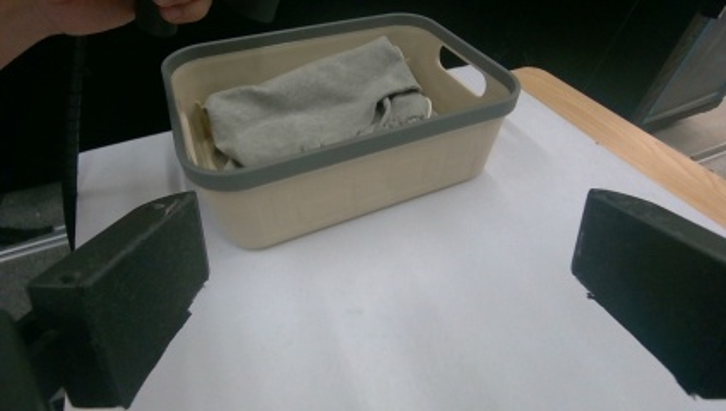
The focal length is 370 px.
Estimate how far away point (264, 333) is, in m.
0.25
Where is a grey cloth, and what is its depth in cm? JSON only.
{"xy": [315, 96], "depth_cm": 38.1}
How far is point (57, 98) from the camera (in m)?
1.02
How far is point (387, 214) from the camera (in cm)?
32.4
